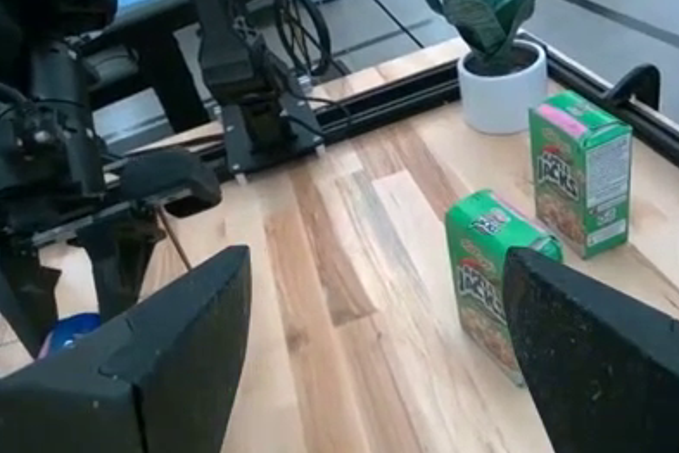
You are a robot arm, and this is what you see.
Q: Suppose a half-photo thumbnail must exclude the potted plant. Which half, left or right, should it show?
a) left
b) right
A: a
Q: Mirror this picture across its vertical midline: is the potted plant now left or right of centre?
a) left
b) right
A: a
